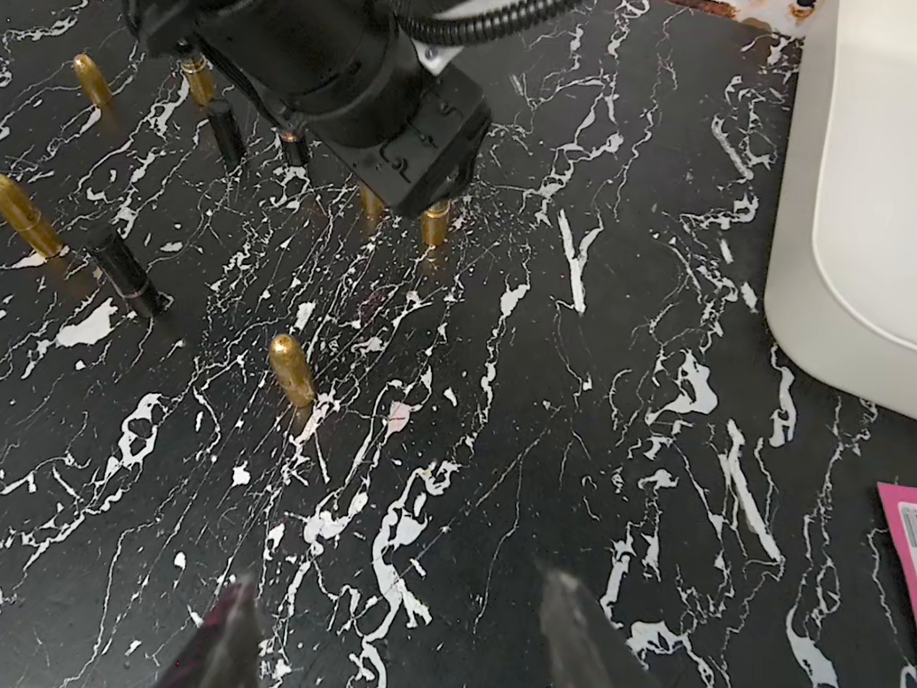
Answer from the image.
the black tube near (123, 276) from gripper fingertips (centimeters) = 32.6
